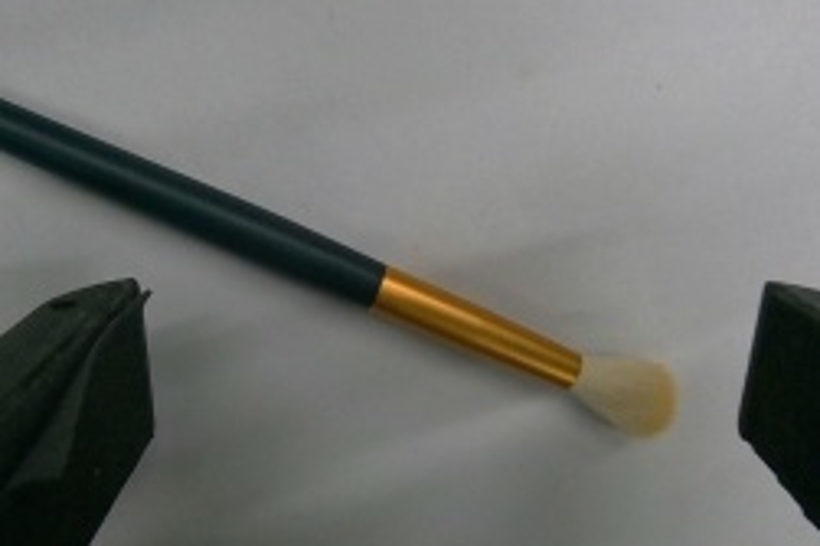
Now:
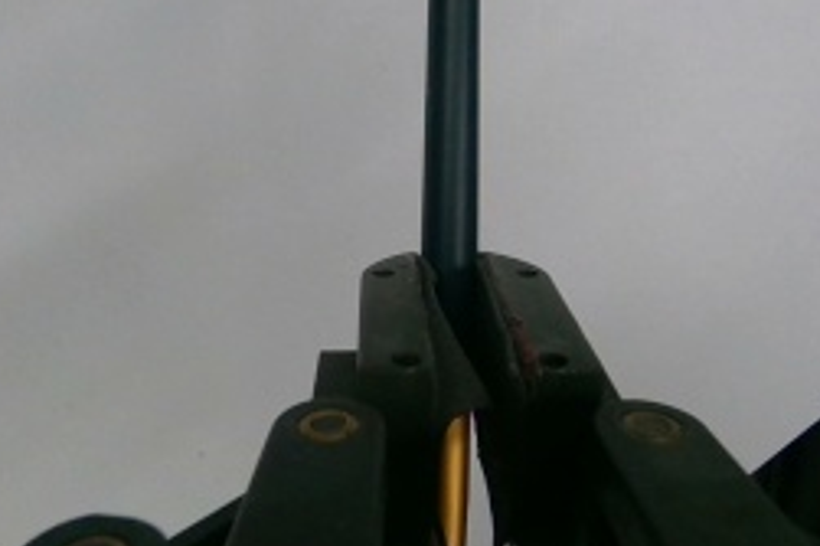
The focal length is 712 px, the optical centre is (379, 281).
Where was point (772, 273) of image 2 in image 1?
out of view
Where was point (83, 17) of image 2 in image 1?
out of view
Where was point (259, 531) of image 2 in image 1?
on the gripper
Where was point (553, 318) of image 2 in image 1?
on the gripper
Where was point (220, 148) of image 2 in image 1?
out of view
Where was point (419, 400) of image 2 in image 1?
on the gripper
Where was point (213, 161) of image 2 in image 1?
out of view
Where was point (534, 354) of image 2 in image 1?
on the gripper
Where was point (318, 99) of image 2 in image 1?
out of view
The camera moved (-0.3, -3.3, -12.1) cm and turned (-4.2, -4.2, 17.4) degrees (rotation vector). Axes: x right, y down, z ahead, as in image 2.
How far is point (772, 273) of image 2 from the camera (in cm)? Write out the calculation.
In image 1: out of view, so can't triangulate
Depth by eye ≈ 24.6 cm
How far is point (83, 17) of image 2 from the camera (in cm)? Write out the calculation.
In image 1: out of view, so can't triangulate
Depth by eye ≈ 21.3 cm
